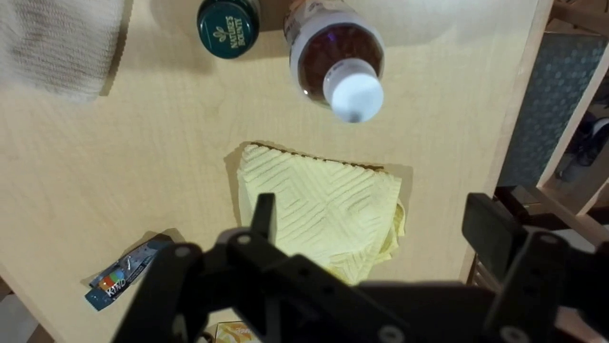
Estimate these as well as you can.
the cap near (354,95) how wide
Answer in metres. Number only. -> 0.029
distance from camera to the yellow cloth? Answer in metres. Number only. -> 0.454
What's the z-distance of the bigger bottle from the camera? Answer in metres. Number only. -> 0.211
If you measured straight from the yellow cloth near (341,218) to the cap near (354,95) with a ruler, what would you get? Answer in metres. Number only. -> 0.288
